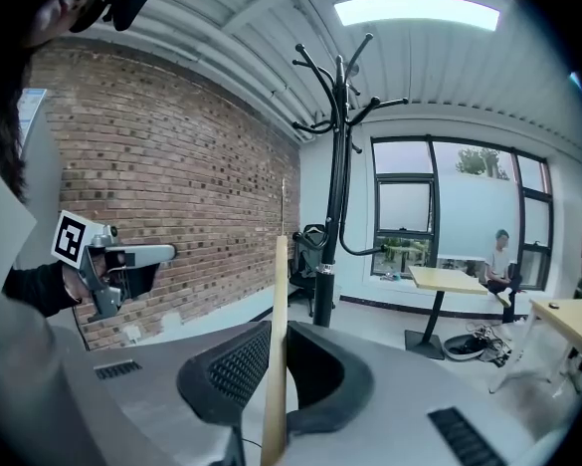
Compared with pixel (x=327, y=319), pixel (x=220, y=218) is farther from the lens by 869 millimetres.
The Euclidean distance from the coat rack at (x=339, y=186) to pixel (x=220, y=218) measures 1169 millimetres.
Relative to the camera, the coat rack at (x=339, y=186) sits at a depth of 353 millimetres.
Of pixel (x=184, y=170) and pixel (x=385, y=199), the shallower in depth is pixel (x=184, y=170).
